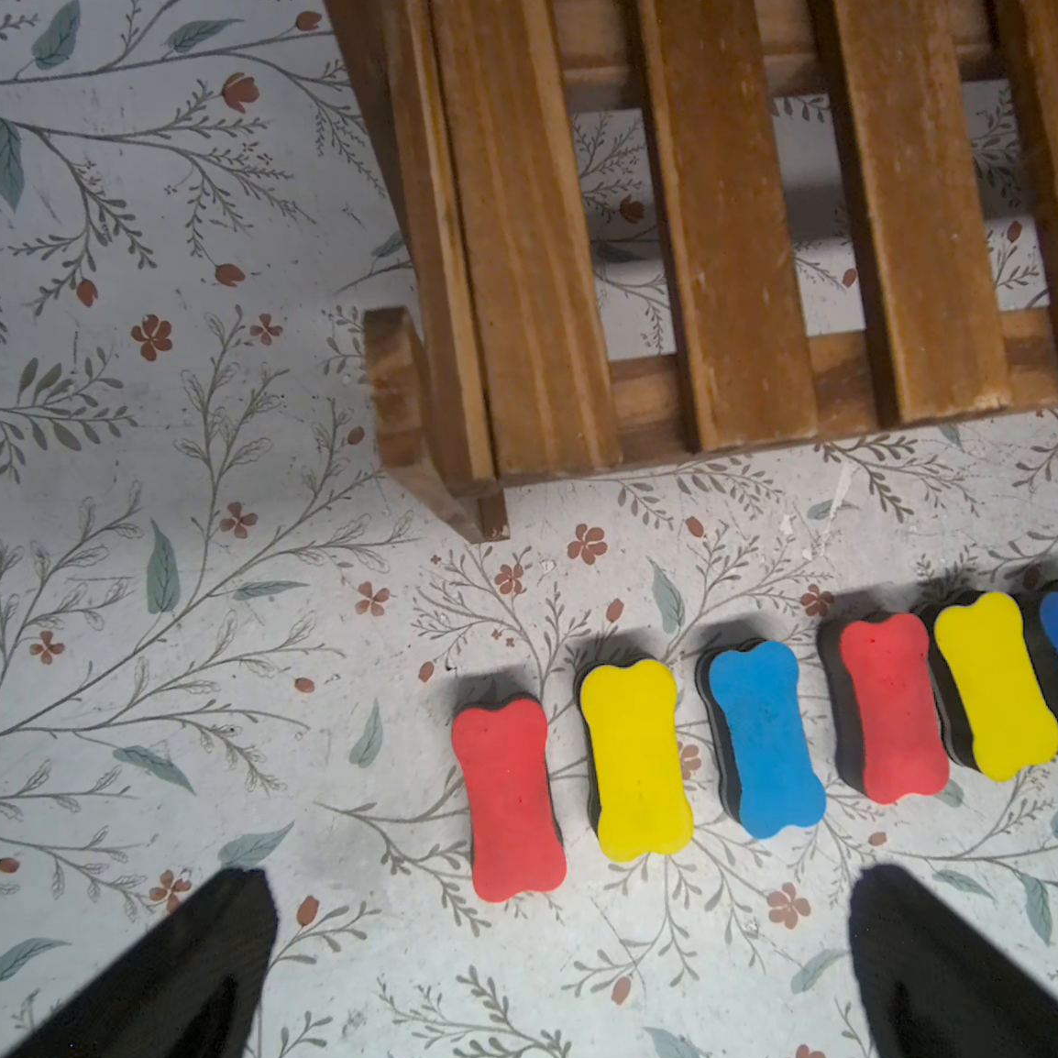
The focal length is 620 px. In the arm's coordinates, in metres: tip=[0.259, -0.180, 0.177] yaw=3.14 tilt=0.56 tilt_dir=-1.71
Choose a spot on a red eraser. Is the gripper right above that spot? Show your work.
Red eraser: at (500, 738)
Going straight down, the gripper lands at: (518, 721)
Offset right in the image ≈ -0.007 m
Offset up in the image ≈ -0.006 m
Image right, in the arm's axes = (cos(yaw), sin(yaw)) = (cos(3.14), sin(3.14)) = (-1.000, 0.002)
Image up, in the arm's axes = (-sin(yaw), cos(yaw)) = (-0.002, -1.000)
Move = offset right * image right + offset up * image up = -0.007 * (-1.000, 0.002) + (-0.006) * (-0.002, -1.000) = (0.007, 0.006) m
Goal = tip + move = (0.259, -0.180) + (0.007, 0.006) = (0.266, -0.174) m
Length of the move = sqrt(0.007^2 + 0.006^2) = 0.009 m
Lined up (within 0.02 m)? 0.009 < 0.02, so yes
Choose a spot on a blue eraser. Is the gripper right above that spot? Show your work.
Blue eraser: at (775, 795)
Going straight down, the gripper lands at: (518, 721)
Offset right in the image ≈ 0.101 m
Offset up in the image ≈ -0.029 m
Image right, in the arm's axes = (cos(yaw), sin(yaw)) = (cos(3.14), sin(3.14)) = (-1.000, 0.002)
Image up, in the arm's axes = (-sin(yaw), cos(yaw)) = (-0.002, -1.000)
Move = offset right * image right + offset up * image up = 0.101 * (-1.000, 0.002) + (-0.029) * (-0.002, -1.000) = (-0.101, 0.029) m
Goal = tip + move = (0.259, -0.180) + (-0.101, 0.029) = (0.158, -0.151) m
Length of the move = sqrt((-0.101)^2 + 0.029^2) = 0.105 m
Lined up (within 0.02 m)? 0.105 >= 0.02, so no
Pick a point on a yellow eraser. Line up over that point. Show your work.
Yellow eraser: at (640, 810)
Going straight down, the gripper lands at: (518, 721)
Offset right in the image ≈ 0.047 m
Offset up in the image ≈ -0.033 m
Image right, in the arm's axes = (cos(yaw), sin(yaw)) = (cos(3.14), sin(3.14)) = (-1.000, 0.002)
Image up, in the arm's axes = (-sin(yaw), cos(yaw)) = (-0.002, -1.000)
Move = offset right * image right + offset up * image up = 0.047 * (-1.000, 0.002) + (-0.033) * (-0.002, -1.000) = (-0.047, 0.033) m
Goal = tip + move = (0.259, -0.180) + (-0.047, 0.033) = (0.212, -0.147) m
Length of the move = sqrt((-0.047)^2 + 0.033^2) = 0.057 m
Lined up already (within 0.02 m)? 0.057 >= 0.02, so no
